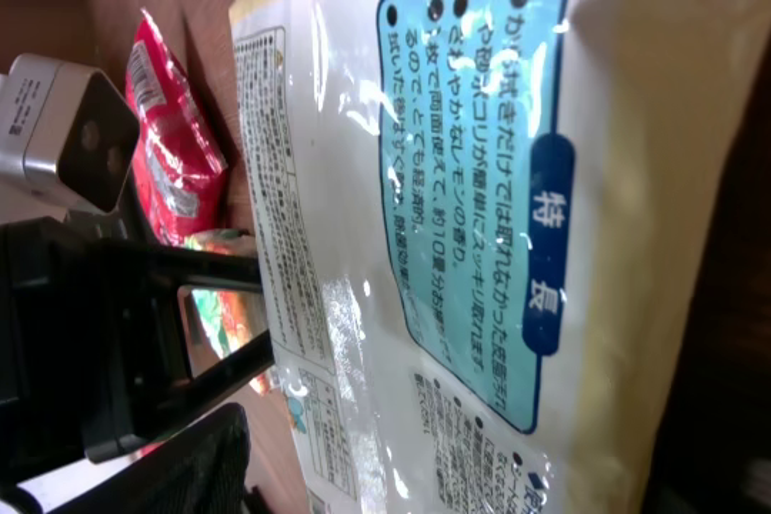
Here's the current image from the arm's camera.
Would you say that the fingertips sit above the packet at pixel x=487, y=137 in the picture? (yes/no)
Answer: No.
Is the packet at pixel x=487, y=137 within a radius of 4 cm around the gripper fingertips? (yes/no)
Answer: No.
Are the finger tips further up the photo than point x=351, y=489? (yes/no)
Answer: Yes.
